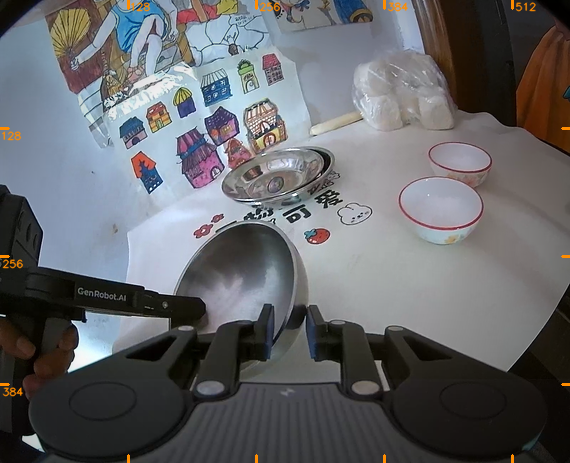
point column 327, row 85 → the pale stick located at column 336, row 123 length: 9.1 cm
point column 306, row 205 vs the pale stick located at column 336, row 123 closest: Point column 306, row 205
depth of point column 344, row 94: 51.9 cm
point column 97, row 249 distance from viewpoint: 45.3 cm
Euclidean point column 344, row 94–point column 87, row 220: 61.4 cm
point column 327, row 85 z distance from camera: 49.3 cm
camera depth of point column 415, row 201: 25.8 cm
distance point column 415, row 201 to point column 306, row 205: 14.8 cm
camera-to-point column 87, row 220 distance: 41.5 cm
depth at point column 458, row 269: 20.8 cm
